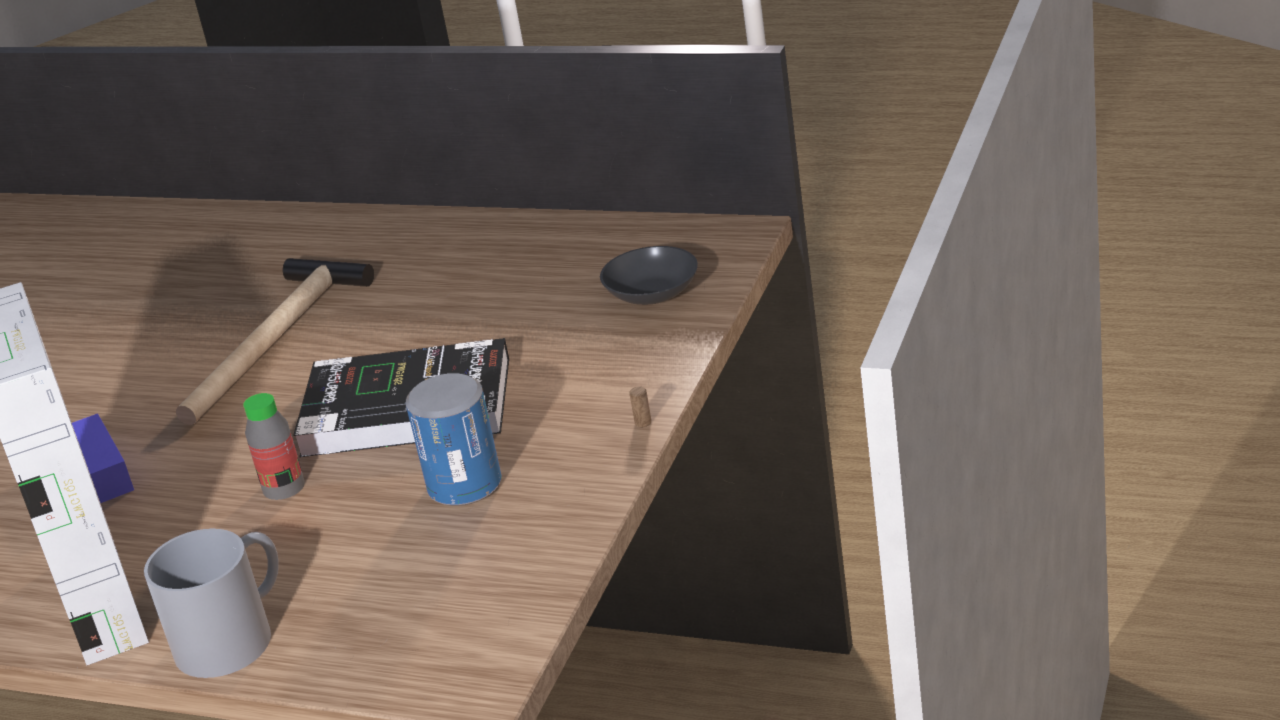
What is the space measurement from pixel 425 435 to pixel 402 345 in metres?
0.34

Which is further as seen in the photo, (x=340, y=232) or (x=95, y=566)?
(x=340, y=232)

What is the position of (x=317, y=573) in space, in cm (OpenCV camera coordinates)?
(-30.1, 20.0, 183.5)

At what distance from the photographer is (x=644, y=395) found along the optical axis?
1948 millimetres

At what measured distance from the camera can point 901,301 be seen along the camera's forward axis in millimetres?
1350

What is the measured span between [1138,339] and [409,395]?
1.68m

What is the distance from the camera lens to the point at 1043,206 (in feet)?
6.01

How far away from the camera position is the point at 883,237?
361.1 cm

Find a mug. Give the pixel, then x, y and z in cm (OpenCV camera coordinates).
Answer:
(216,609), at (-36.5, 21.5, 169.2)

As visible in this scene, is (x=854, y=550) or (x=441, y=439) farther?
(x=854, y=550)

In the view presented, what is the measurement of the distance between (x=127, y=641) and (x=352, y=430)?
0.34 meters

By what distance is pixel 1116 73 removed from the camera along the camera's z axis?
406.0 centimetres

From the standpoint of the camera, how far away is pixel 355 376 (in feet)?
6.82

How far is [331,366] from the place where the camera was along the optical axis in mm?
2103

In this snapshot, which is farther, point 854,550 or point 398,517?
point 854,550

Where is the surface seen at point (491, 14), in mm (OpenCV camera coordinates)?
(-368, -856, 4863)

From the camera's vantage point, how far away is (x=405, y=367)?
2079 mm

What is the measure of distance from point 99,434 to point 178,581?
1.099ft

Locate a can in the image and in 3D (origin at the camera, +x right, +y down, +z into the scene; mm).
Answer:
(454, 439), at (-175, 75, 1850)
